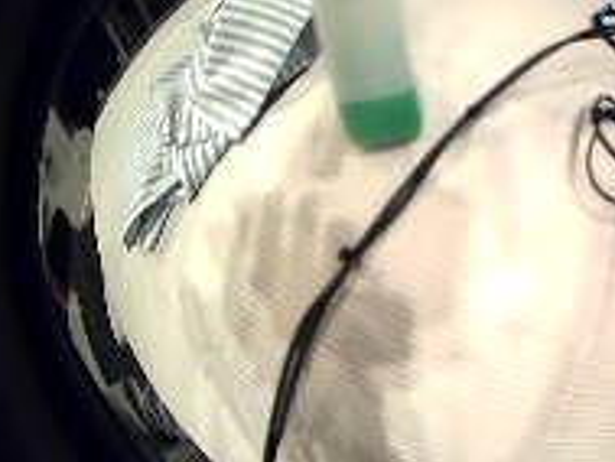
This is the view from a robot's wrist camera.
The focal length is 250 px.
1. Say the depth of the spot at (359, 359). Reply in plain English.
The depth of the spot at (359, 359) is 153 mm.
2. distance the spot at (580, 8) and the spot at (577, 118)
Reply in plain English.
In the real scene, the spot at (580, 8) and the spot at (577, 118) are separated by 235 mm, point to point.
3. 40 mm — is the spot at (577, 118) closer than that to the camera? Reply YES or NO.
NO
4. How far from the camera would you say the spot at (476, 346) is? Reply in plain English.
The distance from the camera to the spot at (476, 346) comes out to 119 mm.
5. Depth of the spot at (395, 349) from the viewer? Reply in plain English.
Relative to the camera, the spot at (395, 349) sits at a depth of 143 mm.
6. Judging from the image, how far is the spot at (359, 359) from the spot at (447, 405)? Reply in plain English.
The vector from the spot at (359, 359) to the spot at (447, 405) has a length of 62 mm.
